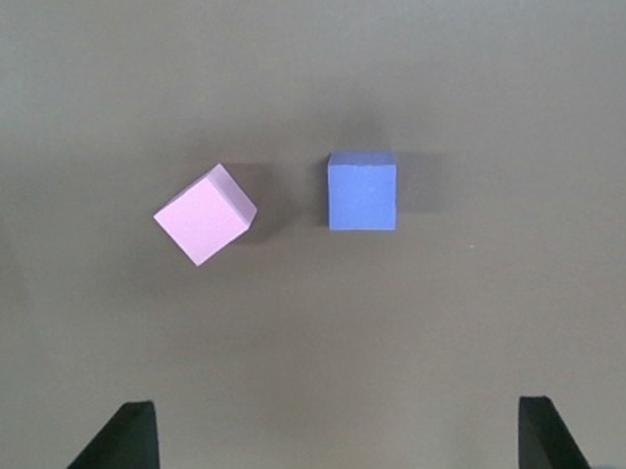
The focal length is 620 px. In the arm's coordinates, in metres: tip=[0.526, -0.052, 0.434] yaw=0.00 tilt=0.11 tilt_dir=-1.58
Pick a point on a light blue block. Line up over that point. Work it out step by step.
Light blue block: pixel (360, 176)
Going straight down, the gripper lands at: (363, 143)
Gap right in the picture ≈ -0.002 m
Gap up in the picture ≈ -0.020 m
Picture right, in the arm's axes = (cos(yaw), sin(yaw)) = (cos(0.00), sin(0.00)) = (1.000, 0.000)
Picture up, in the arm's axes = (-sin(yaw), cos(yaw)) = (0.000, 1.000)
Move = gap right * picture right + gap up * picture up = -0.002 * (1.000, 0.000) + (-0.020) * (0.000, 1.000) = (-0.002, -0.020) m
Goal = tip + move = (0.526, -0.052) + (-0.002, -0.020) = (0.524, -0.072) m
Distance to move = sqrt((-0.002)^2 + (-0.020)^2) = 0.02010 m
Lined up to begin with (within 0.02 m)? 0.02010 >= 0.02, so no
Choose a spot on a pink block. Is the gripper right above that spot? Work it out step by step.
Pink block: pixel (211, 214)
Going straight down, the gripper lands at: (363, 143)
Gap right in the picture ≈ -0.133 m
Gap up in the picture ≈ -0.051 m
Picture right, in the arm's axes = (cos(yaw), sin(yaw)) = (cos(0.00), sin(0.00)) = (1.000, 0.000)
Picture up, in the arm's axes = (-sin(yaw), cos(yaw)) = (0.000, 1.000)
Move = gap right * picture right + gap up * picture up = -0.133 * (1.000, 0.000) + (-0.051) * (0.000, 1.000) = (-0.133, -0.051) m
Goal = tip + move = (0.526, -0.052) + (-0.133, -0.051) = (0.393, -0.103) m
Distance to move = sqrt((-0.133)^2 + (-0.051)^2) = 0.142 m
Lined up (within 0.02 m)? 0.142 >= 0.02, so no
